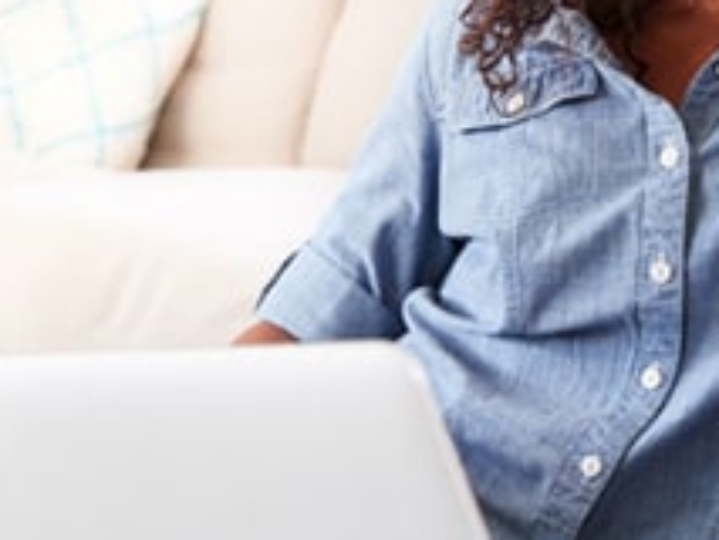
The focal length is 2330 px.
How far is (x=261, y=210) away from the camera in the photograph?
2127 mm

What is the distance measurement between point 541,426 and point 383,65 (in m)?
1.36

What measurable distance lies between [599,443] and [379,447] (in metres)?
0.56

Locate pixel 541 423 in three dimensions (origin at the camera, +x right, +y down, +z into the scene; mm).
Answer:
(94, 80, 1212)

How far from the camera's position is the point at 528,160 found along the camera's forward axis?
4.15ft

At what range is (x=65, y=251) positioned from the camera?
2.04m

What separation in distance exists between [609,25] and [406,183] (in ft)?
0.49

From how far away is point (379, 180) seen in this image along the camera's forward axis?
1374 millimetres

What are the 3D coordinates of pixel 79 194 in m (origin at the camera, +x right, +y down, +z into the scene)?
(-0.25, -0.07, 2.20)

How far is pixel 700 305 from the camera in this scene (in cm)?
119

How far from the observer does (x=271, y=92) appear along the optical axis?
9.00 feet

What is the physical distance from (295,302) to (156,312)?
0.61m

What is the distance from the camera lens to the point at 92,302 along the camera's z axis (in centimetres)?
199

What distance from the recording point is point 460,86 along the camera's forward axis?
4.36ft

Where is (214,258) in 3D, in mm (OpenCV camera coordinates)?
(-118, -10, 1969)

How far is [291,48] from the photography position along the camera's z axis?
8.97ft
